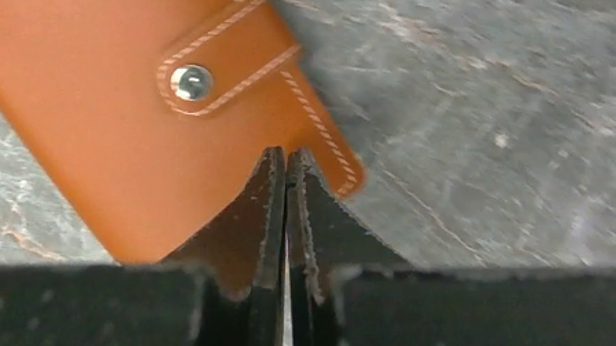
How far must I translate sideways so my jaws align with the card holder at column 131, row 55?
left: 4.2 cm

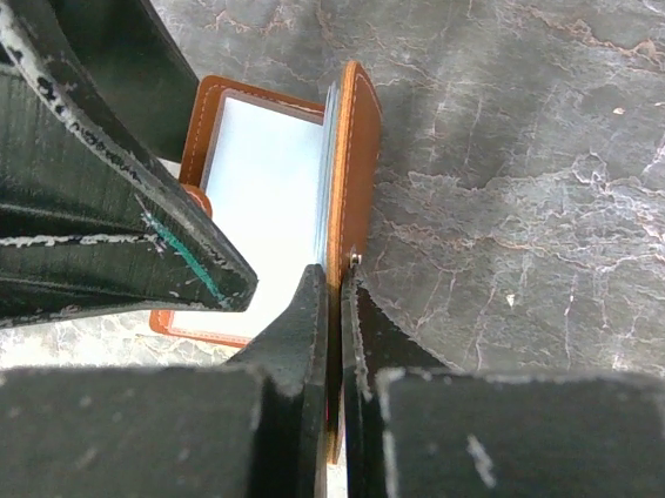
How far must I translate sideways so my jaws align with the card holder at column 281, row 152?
left: 2.1 cm

